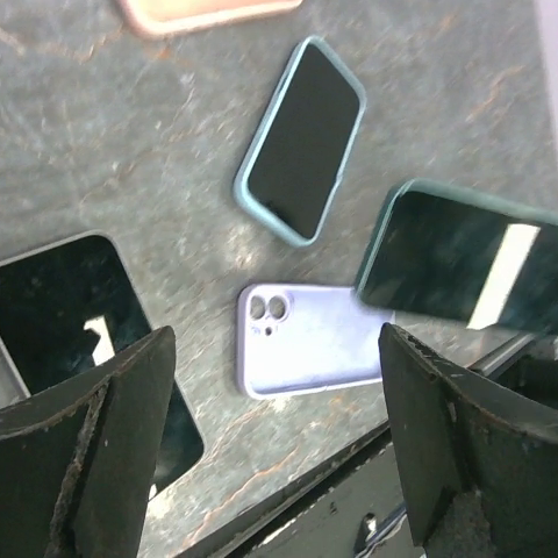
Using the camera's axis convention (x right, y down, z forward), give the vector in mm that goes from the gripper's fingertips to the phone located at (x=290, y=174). [7, -93, 172]
